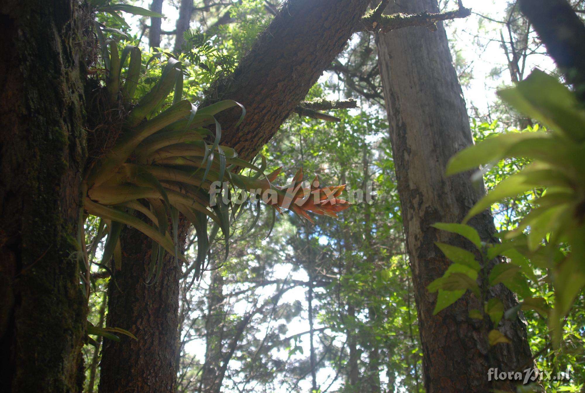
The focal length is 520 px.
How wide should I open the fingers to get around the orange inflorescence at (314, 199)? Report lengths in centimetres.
14.0

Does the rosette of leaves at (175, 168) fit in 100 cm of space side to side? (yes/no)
Yes.

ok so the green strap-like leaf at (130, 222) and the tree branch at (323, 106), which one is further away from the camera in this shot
tree branch

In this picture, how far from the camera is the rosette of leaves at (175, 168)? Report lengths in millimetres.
1552

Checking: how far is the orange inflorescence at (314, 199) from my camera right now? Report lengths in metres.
1.602

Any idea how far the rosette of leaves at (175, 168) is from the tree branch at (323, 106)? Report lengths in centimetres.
104.1

